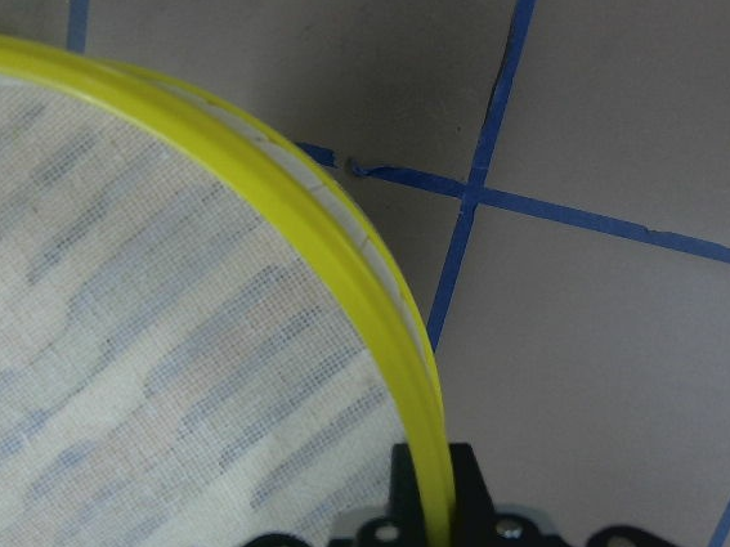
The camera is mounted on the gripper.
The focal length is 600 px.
So how far away from us is pixel <173, 277> in this picture, in centimetres? Answer in JSON. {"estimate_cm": 16.4}
Checking: how far is pixel <446, 546> from my camera right now, in centimetres? Answer in JSON. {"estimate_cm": 12.9}
Could you work out the distance between pixel <688, 268> and pixel <446, 546>, in centimetres? Answer in JSON. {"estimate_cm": 29.8}
